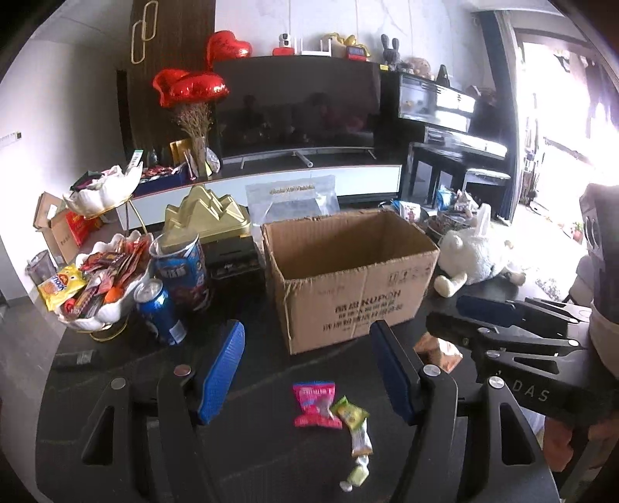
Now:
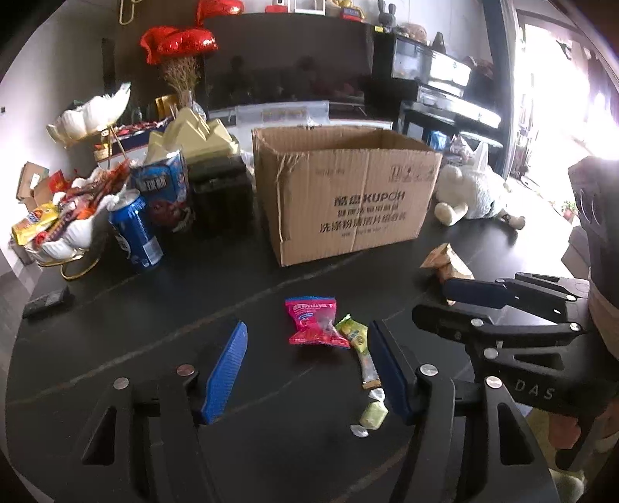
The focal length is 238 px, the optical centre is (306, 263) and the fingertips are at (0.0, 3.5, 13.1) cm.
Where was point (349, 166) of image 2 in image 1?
[348, 282]
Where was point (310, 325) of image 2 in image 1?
[312, 411]
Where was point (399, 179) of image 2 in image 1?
[395, 282]
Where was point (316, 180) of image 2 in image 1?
[318, 298]
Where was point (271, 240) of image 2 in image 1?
[282, 329]
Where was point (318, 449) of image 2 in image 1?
[316, 497]
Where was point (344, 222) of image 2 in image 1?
[344, 321]
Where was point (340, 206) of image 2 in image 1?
[340, 311]
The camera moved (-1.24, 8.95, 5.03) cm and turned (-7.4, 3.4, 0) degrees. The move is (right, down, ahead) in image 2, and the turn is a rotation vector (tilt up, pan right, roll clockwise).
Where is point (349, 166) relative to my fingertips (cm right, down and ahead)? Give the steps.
Match in image 1: (348, 282)
Lens distortion: too large to triangulate
Estimated depth ≈ 23.6 cm
Right of the camera ≈ 4.6 cm
Down from the camera ≈ -10.3 cm
Offset = (right, down, depth) - fingertips = (4.6, -10.3, 23.6) - (0.0, 3.5, 13.1) = (4.6, -13.8, 10.5) cm
Between the fingers? no
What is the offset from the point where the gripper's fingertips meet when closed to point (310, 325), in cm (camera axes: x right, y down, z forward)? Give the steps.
Match in image 1: (312, 411)
Lens distortion: too large to triangulate
Estimated depth ≈ 22.1 cm
Right of the camera = (x - centre x) × depth / focal length = (310 - 306) × 22.1 / 238 = 0.4 cm
Down from the camera = (y - centre y) × depth / focal length = (325 - 263) × 22.1 / 238 = 5.8 cm
Offset = (right, down, depth) - fingertips = (0.4, 5.8, 22.1) - (0.0, 3.5, 13.1) = (0.4, 2.3, 9.0) cm
Between the fingers? no
